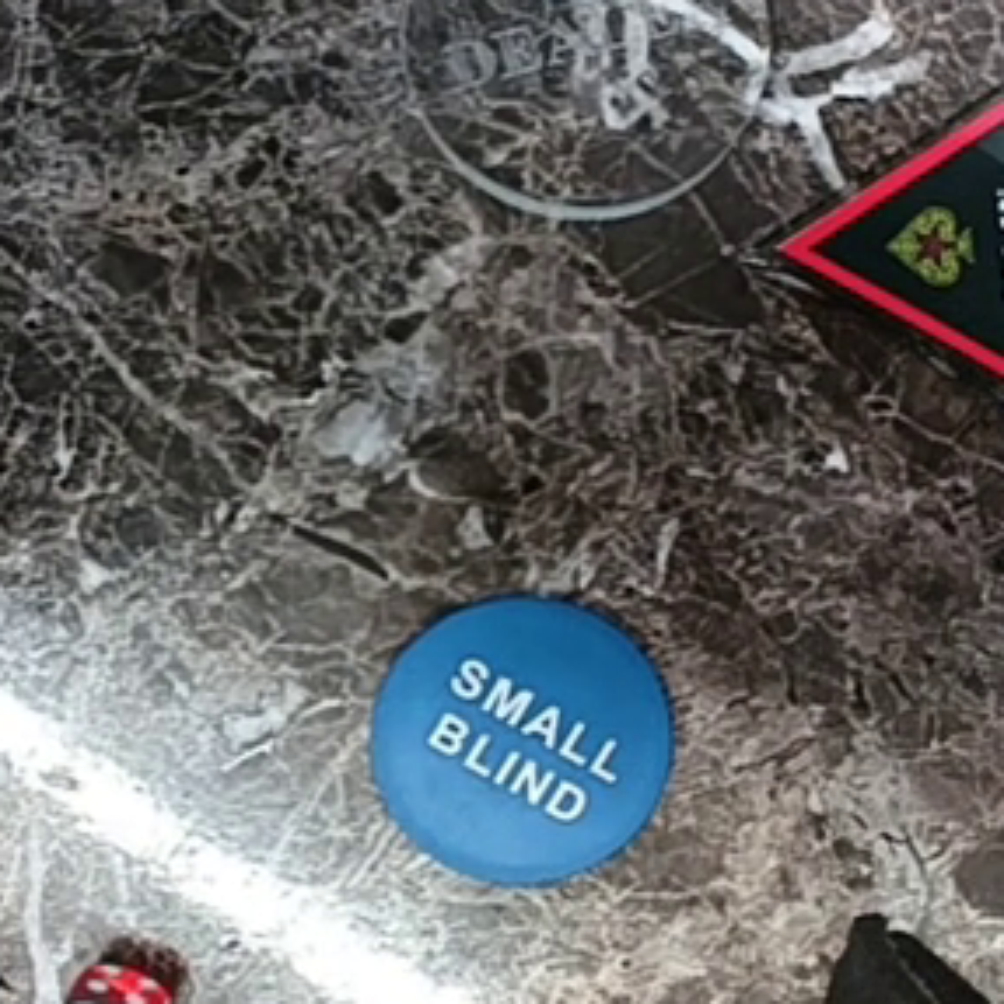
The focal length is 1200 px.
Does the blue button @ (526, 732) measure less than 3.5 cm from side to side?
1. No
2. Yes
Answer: 1
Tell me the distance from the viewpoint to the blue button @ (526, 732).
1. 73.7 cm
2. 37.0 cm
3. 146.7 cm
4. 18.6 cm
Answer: 4
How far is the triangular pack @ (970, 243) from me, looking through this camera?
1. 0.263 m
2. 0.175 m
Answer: 2
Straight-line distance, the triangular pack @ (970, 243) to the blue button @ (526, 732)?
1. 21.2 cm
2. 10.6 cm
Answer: 2
